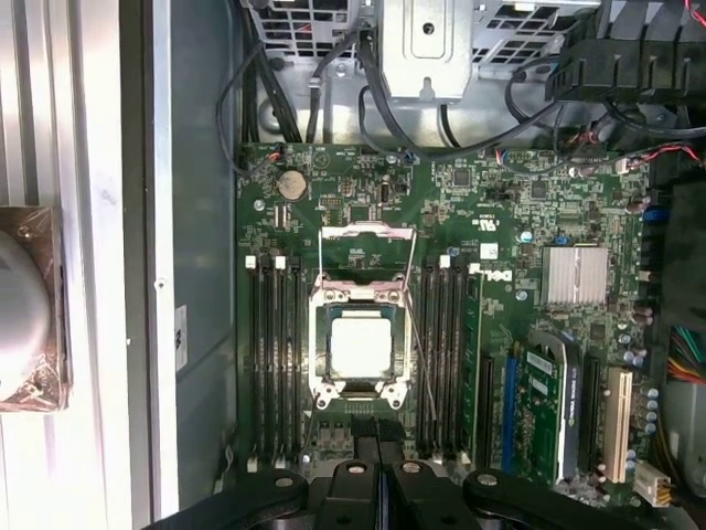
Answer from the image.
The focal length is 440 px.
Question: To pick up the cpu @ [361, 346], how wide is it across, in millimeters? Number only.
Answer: 44

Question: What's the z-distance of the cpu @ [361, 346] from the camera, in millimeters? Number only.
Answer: 319

